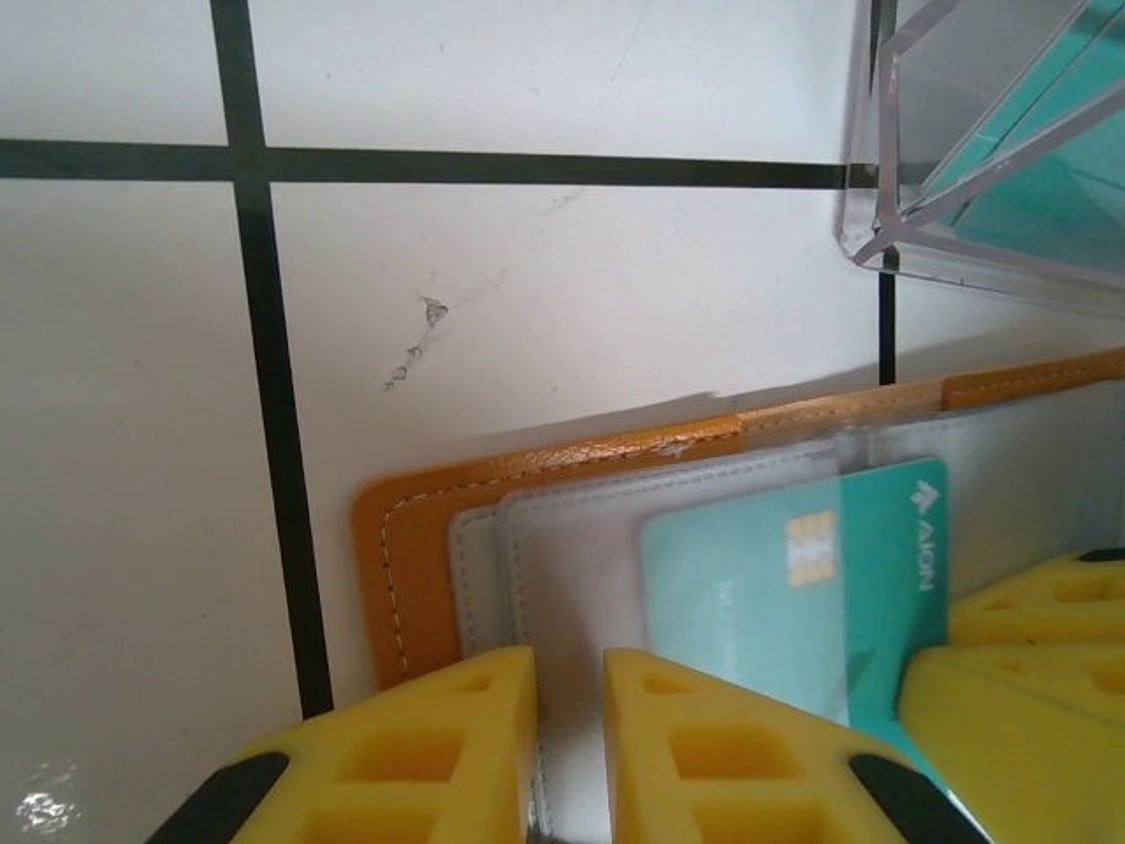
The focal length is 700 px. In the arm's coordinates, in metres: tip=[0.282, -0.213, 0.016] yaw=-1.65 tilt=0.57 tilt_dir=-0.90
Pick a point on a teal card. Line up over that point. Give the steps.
Teal card: at (774, 598)
Where the gripper would land: (564, 674)
Error right in the image ≈ 0.034 m
Error up in the image ≈ 0.007 m
Image right, in the arm's axes = (cos(yaw), sin(yaw)) = (cos(-1.65), sin(-1.65)) = (-0.079, -0.997)
Image up, in the arm's axes = (-sin(yaw), cos(yaw)) = (0.997, -0.079)
Move = error right × image right + error up × image up = 0.034 × (-0.079, -0.997) + 0.007 × (0.997, -0.079) = (0.004, -0.034) m
New position = tip + move = (0.282, -0.213) + (0.004, -0.034) = (0.286, -0.247) m
Length of the move = √(0.004² + (-0.034)²) = 0.034 m
Lined up already (within 0.02 m)? 0.034 ≥ 0.02, so no
